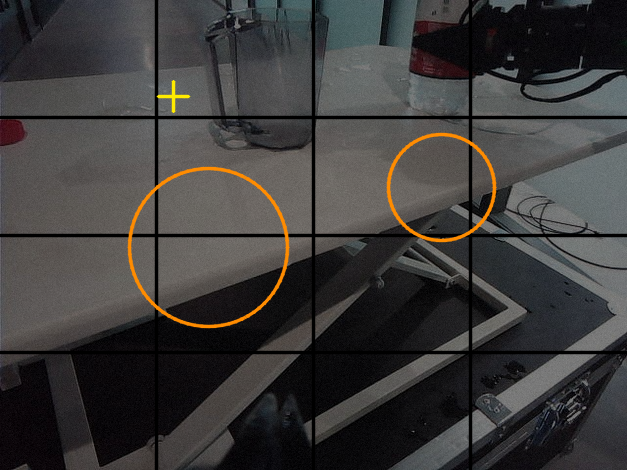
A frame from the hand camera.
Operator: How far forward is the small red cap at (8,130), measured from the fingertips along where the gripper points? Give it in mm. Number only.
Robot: 309
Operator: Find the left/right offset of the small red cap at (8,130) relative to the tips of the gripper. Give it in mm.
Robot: 261 to the left
